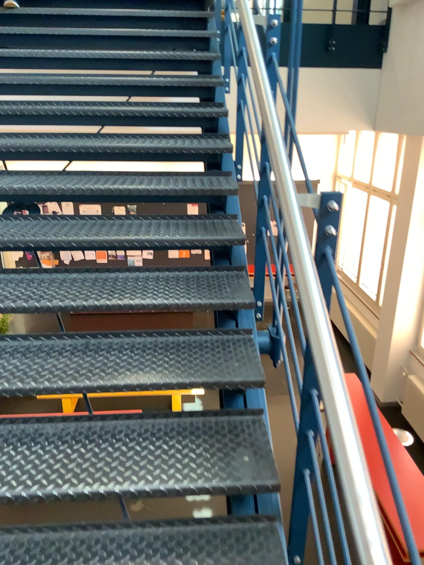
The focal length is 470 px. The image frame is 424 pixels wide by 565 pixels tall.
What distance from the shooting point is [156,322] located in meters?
1.84

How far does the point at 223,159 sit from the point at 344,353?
182cm

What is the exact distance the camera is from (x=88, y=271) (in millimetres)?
2033

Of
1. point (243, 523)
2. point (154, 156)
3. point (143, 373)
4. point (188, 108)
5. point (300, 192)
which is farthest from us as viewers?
point (188, 108)

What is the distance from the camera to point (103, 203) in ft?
7.32

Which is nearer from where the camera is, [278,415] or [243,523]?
[243,523]

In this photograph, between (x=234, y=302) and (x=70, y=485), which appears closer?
(x=70, y=485)

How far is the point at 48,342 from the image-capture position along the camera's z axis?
1.80 m

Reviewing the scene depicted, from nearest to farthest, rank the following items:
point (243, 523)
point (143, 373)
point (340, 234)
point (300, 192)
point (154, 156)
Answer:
point (340, 234) < point (300, 192) < point (243, 523) < point (143, 373) < point (154, 156)

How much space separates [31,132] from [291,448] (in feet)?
7.15

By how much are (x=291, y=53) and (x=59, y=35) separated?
96.6 inches

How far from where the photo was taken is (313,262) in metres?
1.17

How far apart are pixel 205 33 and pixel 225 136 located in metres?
1.26

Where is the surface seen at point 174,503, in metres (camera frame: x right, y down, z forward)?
(-0.11, 0.66, 1.36)

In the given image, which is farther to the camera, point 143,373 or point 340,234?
point 143,373

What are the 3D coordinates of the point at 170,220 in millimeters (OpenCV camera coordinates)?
(-191, -259, 2182)

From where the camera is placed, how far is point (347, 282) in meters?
1.15

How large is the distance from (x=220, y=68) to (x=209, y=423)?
2.40 m

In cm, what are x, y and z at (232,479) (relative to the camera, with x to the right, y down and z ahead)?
(6, 60, 139)

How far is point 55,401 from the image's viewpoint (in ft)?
5.26

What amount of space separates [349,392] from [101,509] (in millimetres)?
934

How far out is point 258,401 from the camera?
171cm

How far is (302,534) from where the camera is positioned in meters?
1.41
